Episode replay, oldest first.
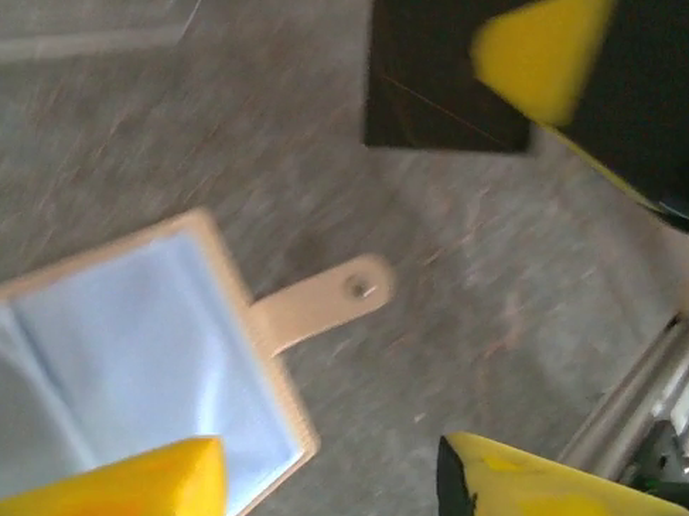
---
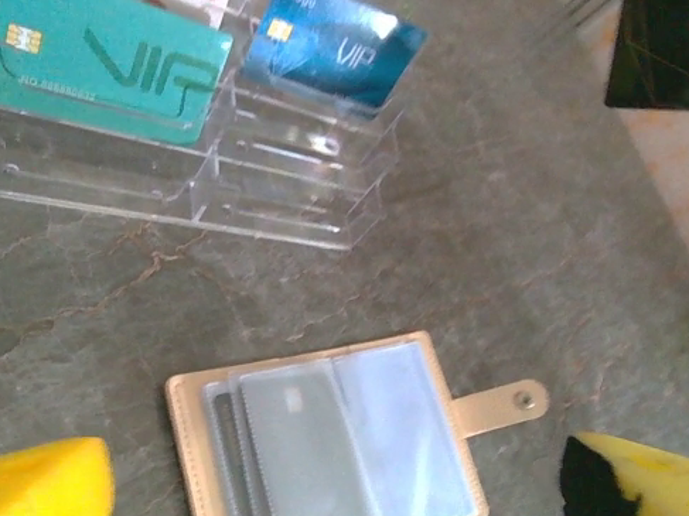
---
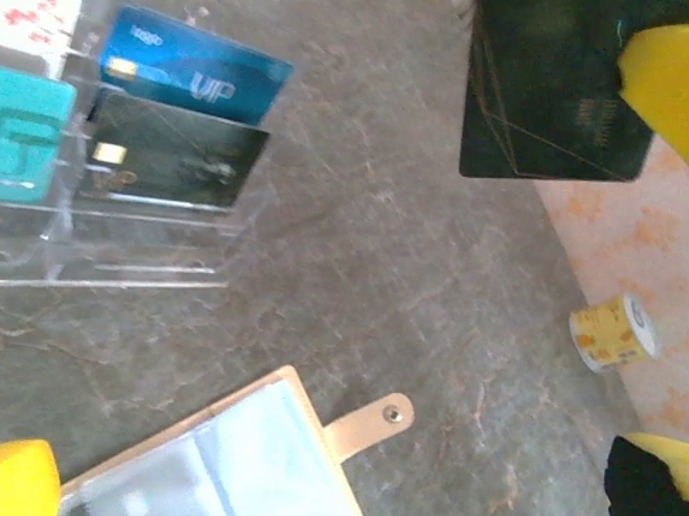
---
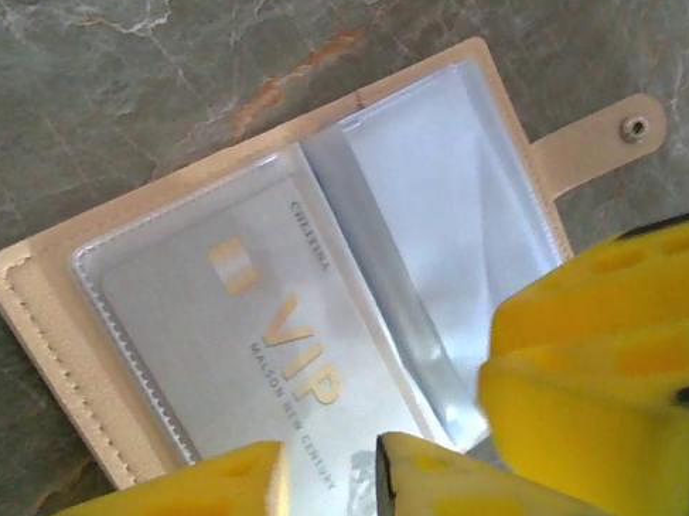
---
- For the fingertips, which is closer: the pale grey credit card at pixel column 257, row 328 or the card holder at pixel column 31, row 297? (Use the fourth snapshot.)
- The pale grey credit card.
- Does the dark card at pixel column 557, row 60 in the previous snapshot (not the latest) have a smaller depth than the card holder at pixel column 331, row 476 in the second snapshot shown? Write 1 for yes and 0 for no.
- 1
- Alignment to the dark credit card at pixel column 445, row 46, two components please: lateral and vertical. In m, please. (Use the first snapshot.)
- Right 0.033 m, then up 0.057 m.
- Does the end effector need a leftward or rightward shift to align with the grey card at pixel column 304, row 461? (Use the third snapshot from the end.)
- Left.
